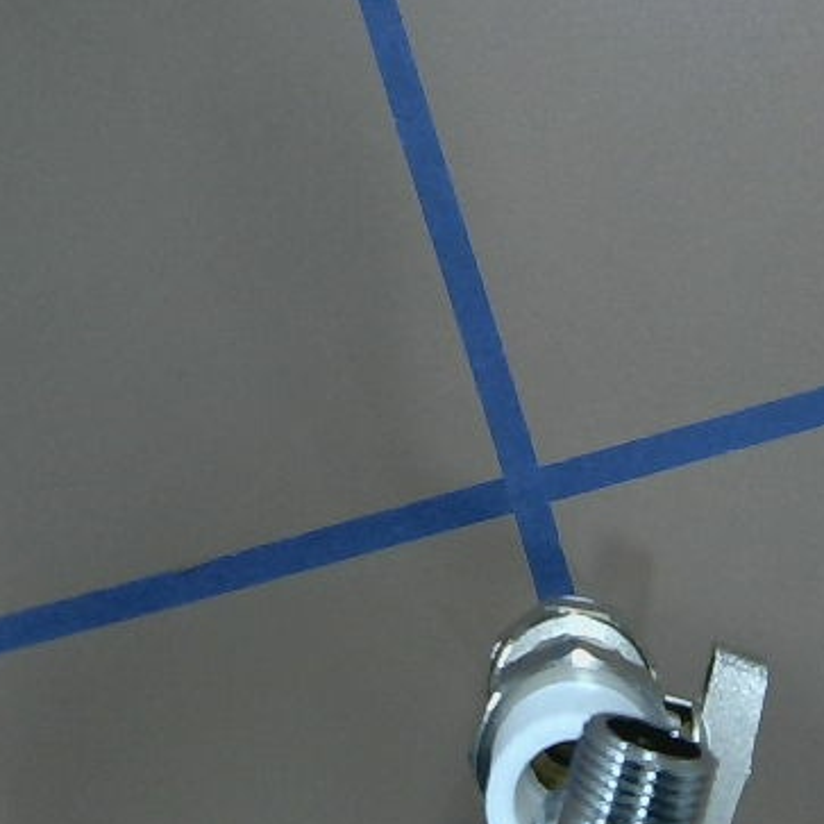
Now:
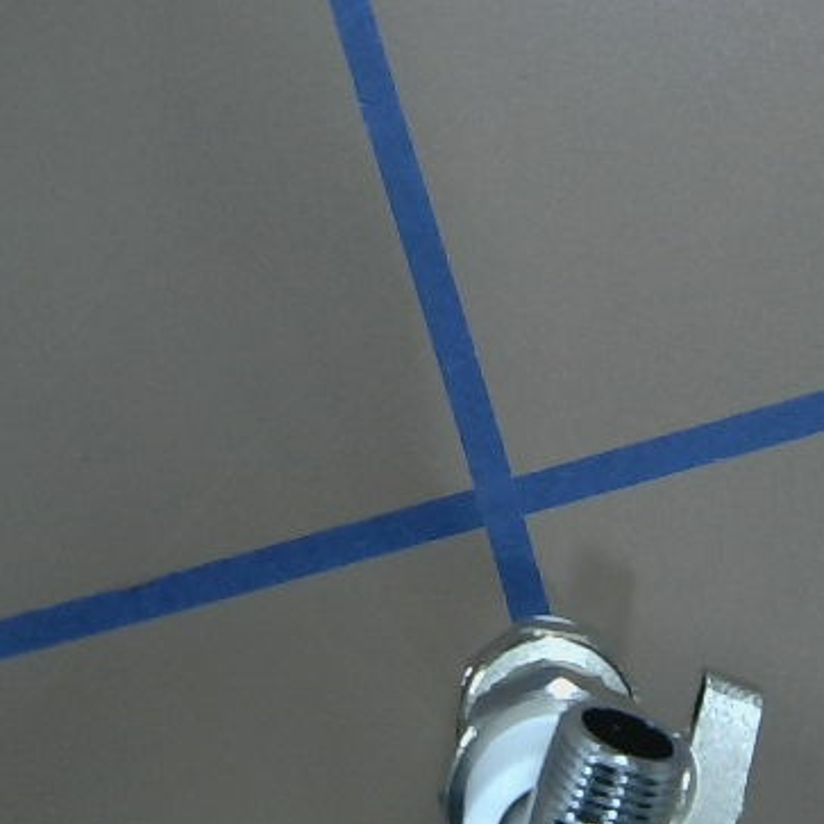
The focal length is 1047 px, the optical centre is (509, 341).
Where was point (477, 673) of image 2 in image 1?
[505, 646]
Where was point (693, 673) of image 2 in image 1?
[705, 647]
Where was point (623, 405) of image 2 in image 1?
[642, 399]
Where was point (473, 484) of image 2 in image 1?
[502, 473]
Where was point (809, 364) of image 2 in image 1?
[817, 360]
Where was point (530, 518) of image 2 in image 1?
[555, 505]
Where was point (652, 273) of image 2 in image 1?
[669, 275]
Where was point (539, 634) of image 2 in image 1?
[563, 612]
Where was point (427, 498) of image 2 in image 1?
[460, 486]
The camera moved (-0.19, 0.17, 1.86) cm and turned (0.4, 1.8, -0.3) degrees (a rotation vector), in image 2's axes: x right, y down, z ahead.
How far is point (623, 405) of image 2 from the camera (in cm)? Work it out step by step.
Same point in image 1: (642, 399)
Lens distortion: small
Without the rotation = (642, 399) rotated by (-0.4, -1.8, 0.3) degrees = (608, 407)
Parallax in x = 608 - 623 = -15 px
Pixels from centre = 608 - 509 = 99 px
Depth = (focal length * move right - pixels from centre * move ahead) / parallax = (1047 * (-0.19) - 99 * 1.86) / (-15) = (-198.93 - 184.14) / (-15) = -383.07 / (-15) = 25.5 cm
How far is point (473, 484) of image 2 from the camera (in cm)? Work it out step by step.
Same point in image 1: (502, 473)
Lens distortion: small
Without the rotation = (502, 473) rotated by (-0.4, -1.8, 0.3) degrees = (468, 480)
Parallax in x = 468 - 473 = -5 px, too small to triangulate
Depth ≈ 26.5 cm
